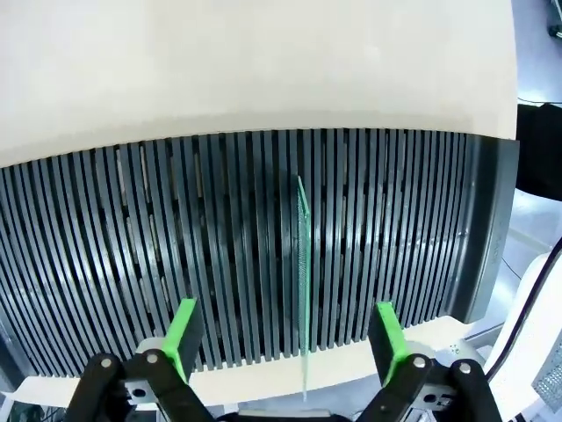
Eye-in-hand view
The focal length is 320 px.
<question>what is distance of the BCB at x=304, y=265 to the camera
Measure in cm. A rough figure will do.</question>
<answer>22 cm</answer>
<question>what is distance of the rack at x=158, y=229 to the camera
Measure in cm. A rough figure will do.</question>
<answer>19 cm</answer>
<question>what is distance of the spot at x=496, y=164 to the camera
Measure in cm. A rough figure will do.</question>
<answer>22 cm</answer>
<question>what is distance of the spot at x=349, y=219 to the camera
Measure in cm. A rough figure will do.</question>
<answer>22 cm</answer>
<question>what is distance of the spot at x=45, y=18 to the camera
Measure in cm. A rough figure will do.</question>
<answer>14 cm</answer>
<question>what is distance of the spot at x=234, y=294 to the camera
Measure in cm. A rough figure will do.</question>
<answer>22 cm</answer>
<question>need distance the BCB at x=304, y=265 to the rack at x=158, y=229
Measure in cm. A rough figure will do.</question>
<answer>10 cm</answer>
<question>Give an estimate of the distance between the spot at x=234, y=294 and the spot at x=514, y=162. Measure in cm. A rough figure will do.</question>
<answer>26 cm</answer>
